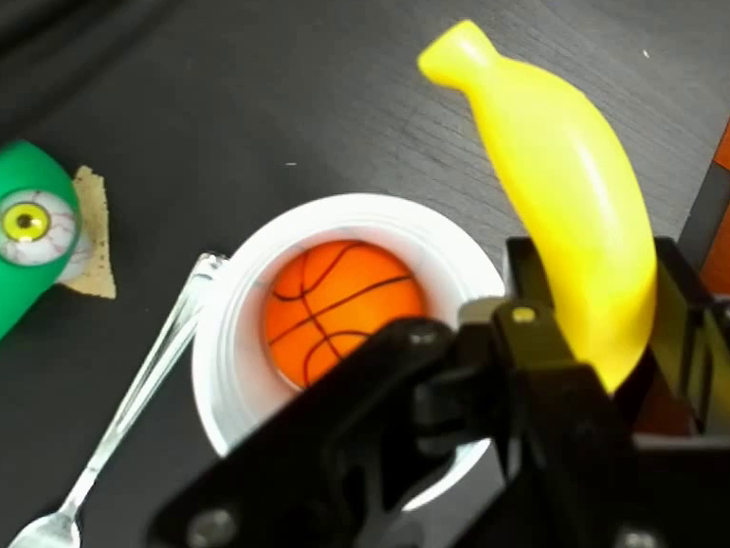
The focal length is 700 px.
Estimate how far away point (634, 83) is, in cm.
36.9
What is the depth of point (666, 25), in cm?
37.5
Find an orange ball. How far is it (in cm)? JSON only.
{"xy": [344, 288], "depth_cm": 26.6}
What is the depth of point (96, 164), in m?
0.30
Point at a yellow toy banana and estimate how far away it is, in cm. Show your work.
Pixel: (555, 151)
Endpoints: (520, 215), (627, 158)
Span in the image = sqrt((627 - 520)^2 + (215 - 158)^2) = 121 px
Physical span ≈ 2.8 cm
Distance from the camera = focal length * physical span / span in the image = 700 * 2.8 / 121 = 16.2 cm
